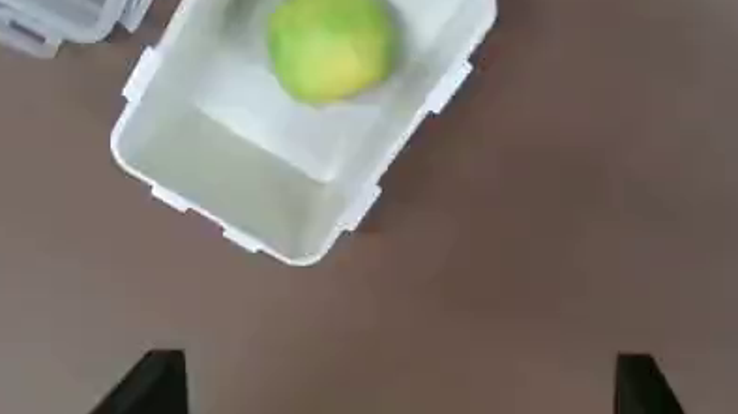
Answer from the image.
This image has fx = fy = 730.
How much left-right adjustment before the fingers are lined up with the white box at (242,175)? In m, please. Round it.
0.14 m left

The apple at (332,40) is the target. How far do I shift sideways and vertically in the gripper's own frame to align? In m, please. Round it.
0.07 m left and 0.07 m up

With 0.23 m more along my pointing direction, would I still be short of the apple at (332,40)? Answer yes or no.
yes

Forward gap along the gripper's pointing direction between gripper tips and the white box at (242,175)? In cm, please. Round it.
about 35 cm

